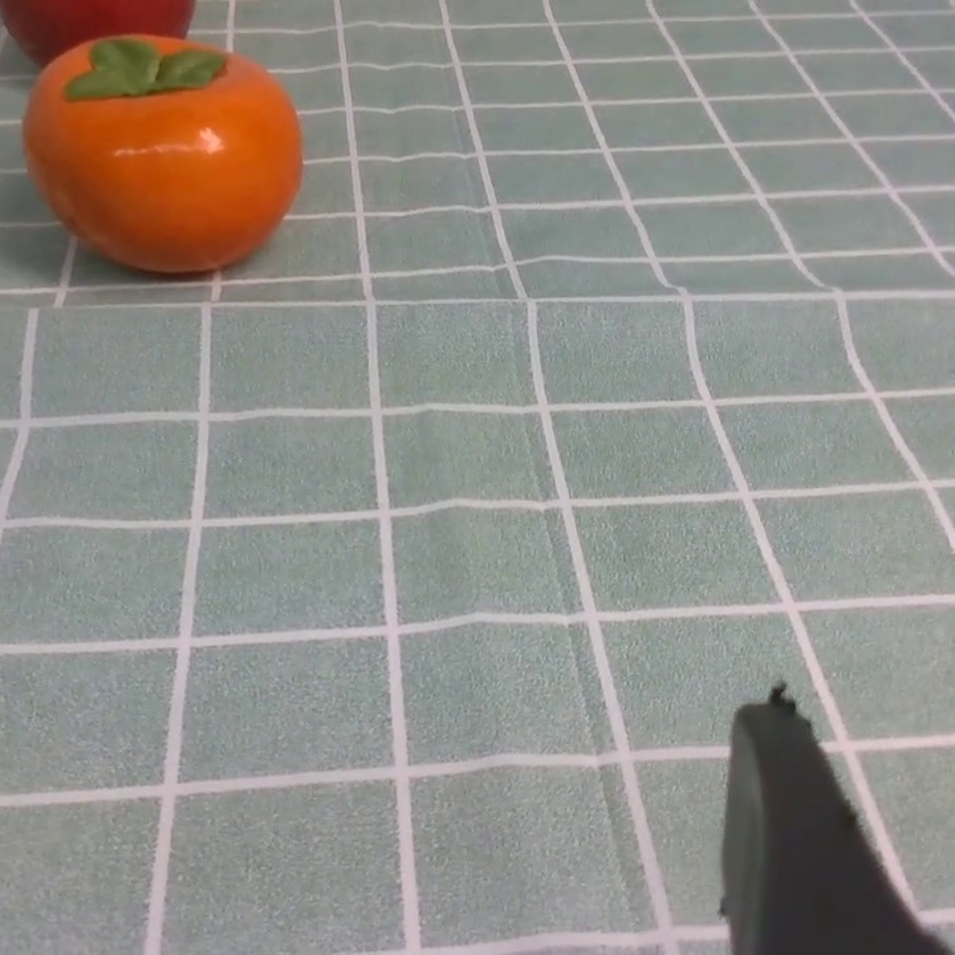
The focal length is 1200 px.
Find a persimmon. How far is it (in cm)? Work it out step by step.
Position in the image: (161, 153)
Opposite edges: (34, 88), (286, 212)
Apparent span = √((286 - 34)² + (212 - 88)²) = 281 px
Physical span ≈ 8.2 cm
Depth = focal length × physical span / apparent span = 1200 × 8.2 / 281 = 35.0 cm
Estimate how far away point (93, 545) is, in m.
0.299
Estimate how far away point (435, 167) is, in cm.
44.2
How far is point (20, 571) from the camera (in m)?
0.293
